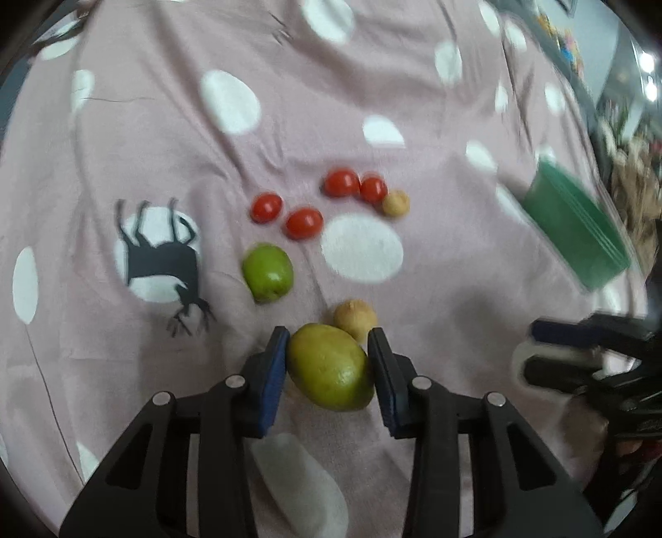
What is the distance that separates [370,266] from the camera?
0.631ft

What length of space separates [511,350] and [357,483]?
14.5 centimetres

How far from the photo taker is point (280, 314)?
0.158 m

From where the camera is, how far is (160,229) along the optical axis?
0.497 ft

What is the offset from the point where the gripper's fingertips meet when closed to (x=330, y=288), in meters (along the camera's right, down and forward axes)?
(0.000, -0.022, 0.046)

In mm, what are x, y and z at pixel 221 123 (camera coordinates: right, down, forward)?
(-95, -127, 178)

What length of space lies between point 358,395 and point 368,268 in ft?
0.371

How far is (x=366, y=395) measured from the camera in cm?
9.4

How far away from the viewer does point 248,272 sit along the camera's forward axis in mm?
146

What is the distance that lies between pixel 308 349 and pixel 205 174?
15.7 cm

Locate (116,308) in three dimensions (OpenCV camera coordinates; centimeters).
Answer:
(-14.5, 2.5, 12.5)

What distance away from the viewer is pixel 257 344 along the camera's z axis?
4.65 inches

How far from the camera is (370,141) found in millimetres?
272

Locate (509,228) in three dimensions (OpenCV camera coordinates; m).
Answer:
(0.183, -0.043, 0.212)

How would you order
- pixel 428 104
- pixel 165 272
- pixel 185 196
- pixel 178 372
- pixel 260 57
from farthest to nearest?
pixel 428 104 > pixel 260 57 > pixel 185 196 > pixel 165 272 > pixel 178 372

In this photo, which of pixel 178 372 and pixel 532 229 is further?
pixel 532 229

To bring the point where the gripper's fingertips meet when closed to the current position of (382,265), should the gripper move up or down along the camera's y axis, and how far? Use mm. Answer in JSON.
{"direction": "up", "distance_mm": 39}

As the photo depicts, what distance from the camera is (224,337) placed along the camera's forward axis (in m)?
0.114

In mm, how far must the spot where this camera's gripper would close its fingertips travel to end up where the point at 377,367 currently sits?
41

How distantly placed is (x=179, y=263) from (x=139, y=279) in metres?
0.032

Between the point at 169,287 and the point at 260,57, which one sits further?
the point at 260,57

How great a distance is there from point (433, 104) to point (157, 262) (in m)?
0.400

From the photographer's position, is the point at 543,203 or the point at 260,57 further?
the point at 543,203

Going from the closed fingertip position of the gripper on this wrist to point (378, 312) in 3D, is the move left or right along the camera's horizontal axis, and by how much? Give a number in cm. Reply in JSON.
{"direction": "right", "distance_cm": 3.2}

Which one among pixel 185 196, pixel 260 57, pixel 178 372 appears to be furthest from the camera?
pixel 260 57

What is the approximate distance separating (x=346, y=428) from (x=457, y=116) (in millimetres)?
452

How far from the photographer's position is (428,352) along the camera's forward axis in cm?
15.1
